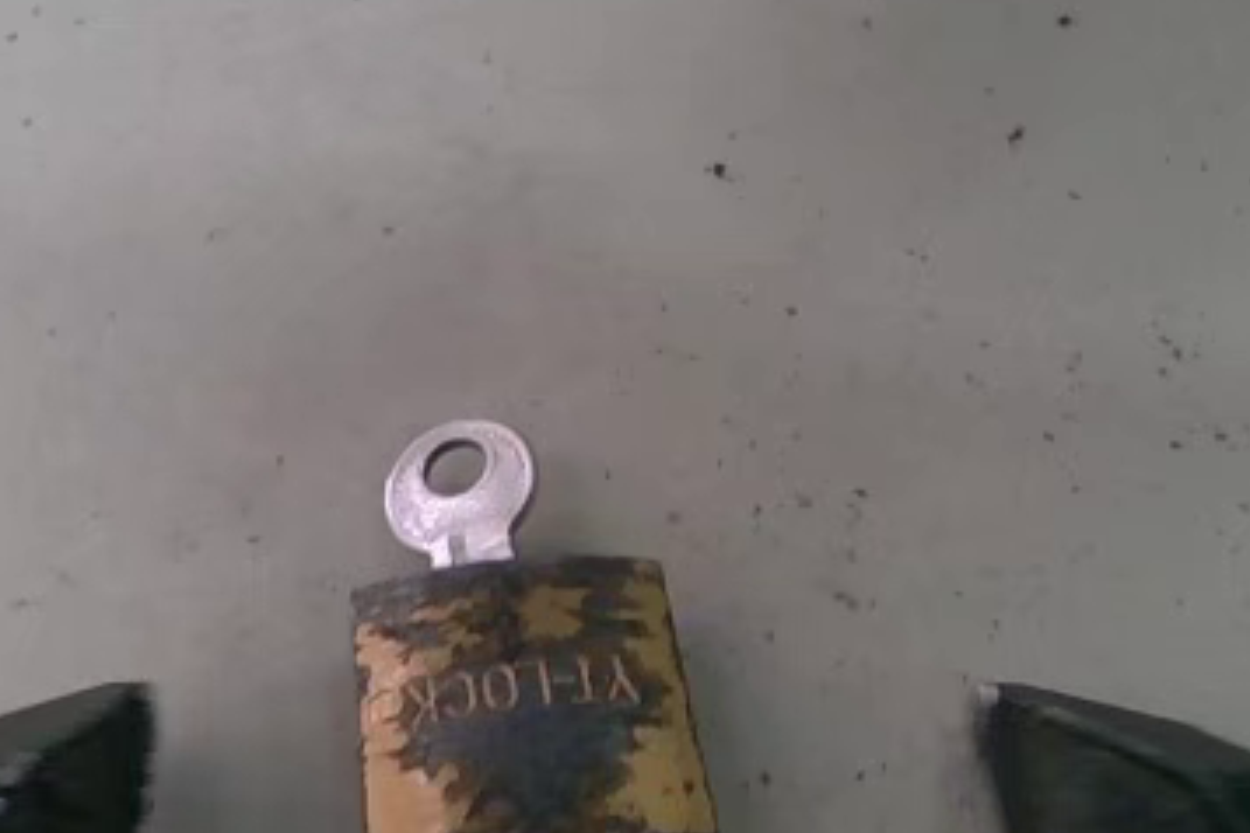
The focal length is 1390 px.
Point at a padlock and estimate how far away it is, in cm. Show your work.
Location: (526, 715)
Edges: (367, 796), (706, 777)
Span in the image = sqrt((706 - 367)^2 + (796 - 777)^2) = 340 px
Real span ≈ 2.2 cm
Depth = focal length * real span / span in the image = 1390 * 2.2 / 340 = 9.0 cm
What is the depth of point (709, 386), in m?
0.119
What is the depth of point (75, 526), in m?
0.116
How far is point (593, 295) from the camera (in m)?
0.125
